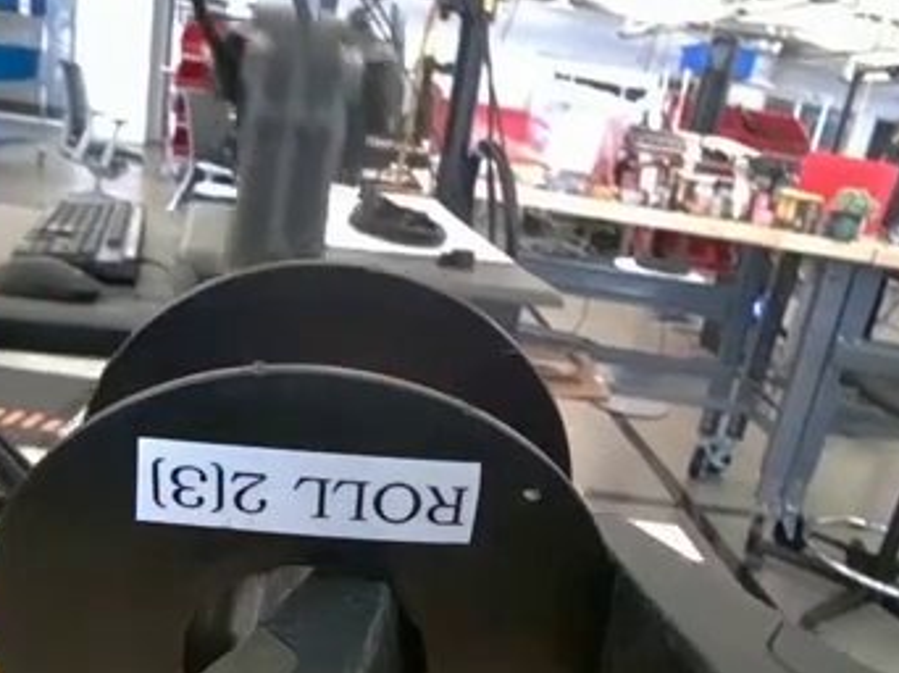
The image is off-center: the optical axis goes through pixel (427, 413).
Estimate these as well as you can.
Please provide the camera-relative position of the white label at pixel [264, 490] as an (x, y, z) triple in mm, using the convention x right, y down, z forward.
(-16, 9, 89)
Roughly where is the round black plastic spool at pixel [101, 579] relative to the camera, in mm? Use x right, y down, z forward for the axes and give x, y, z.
(-35, 19, 93)
